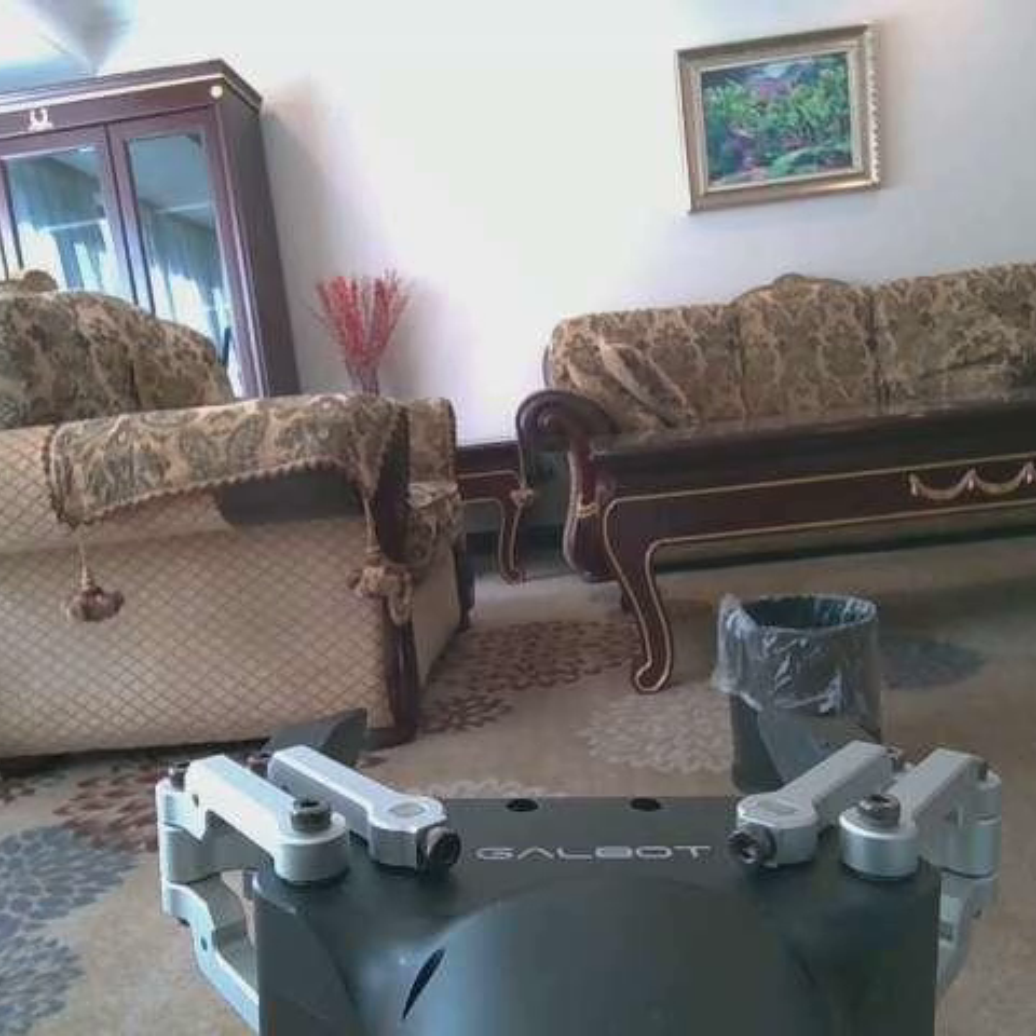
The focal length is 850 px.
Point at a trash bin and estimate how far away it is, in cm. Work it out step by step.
Pixel: (799, 670)
Endpoints: (728, 694), (879, 694)
Size in the image = 879 - 728 = 151 px
Actual size ≈ 20.6 cm
Depth = focal length · actual size / size in the image = 850 · 20.6 / 151 = 116.0 cm
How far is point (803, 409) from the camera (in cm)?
331.9
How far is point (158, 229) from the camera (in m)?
3.408
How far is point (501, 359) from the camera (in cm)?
375.7
